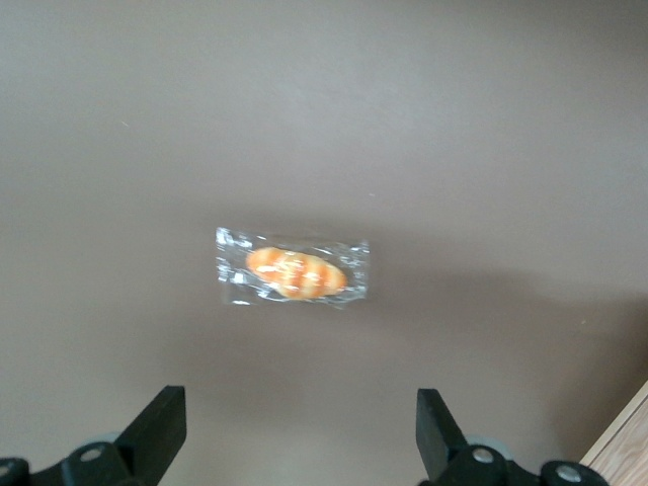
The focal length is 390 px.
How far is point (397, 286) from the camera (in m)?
0.549
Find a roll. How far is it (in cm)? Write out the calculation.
Position in the image: (294, 271)
Edges: (247, 267), (346, 285)
Apparent span = √((346 − 247)² + (285 − 267)²) = 101 px
Real span ≈ 13.6 cm
Distance = focal length × real span / apparent span = 390 × 13.6 / 101 = 52.5 cm
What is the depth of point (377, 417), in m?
0.599
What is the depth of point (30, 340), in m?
0.575
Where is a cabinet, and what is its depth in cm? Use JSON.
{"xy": [623, 447], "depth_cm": 55.8}
